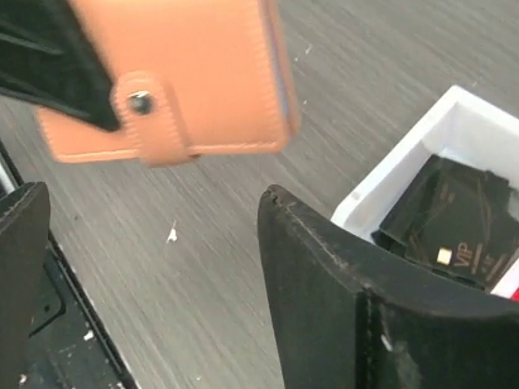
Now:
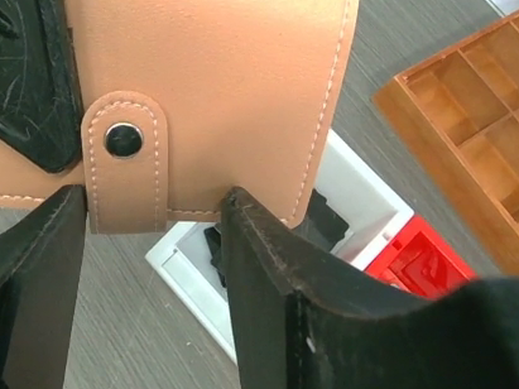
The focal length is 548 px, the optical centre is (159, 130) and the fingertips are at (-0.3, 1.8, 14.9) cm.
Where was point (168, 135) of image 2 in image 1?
[171, 94]
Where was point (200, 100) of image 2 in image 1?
[182, 65]
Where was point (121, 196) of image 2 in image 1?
[154, 141]
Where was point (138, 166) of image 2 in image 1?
[158, 118]
